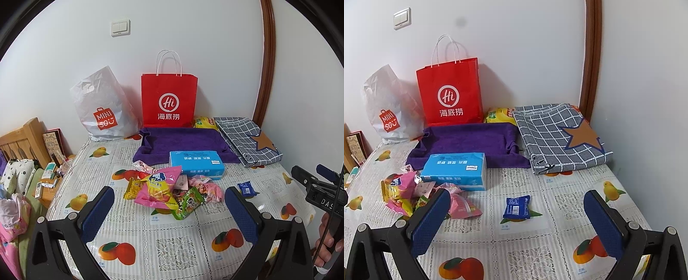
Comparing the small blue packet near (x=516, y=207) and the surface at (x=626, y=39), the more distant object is the surface at (x=626, y=39).
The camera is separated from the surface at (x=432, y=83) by 48 cm.
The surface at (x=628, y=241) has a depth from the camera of 5 cm.
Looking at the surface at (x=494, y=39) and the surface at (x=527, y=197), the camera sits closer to the surface at (x=527, y=197).
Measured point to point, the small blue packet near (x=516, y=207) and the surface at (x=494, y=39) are 57 cm apart.
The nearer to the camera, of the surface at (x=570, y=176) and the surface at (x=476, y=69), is the surface at (x=570, y=176).
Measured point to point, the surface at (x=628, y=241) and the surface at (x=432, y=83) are 61 cm apart.
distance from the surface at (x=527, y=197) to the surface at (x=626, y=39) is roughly 58 cm
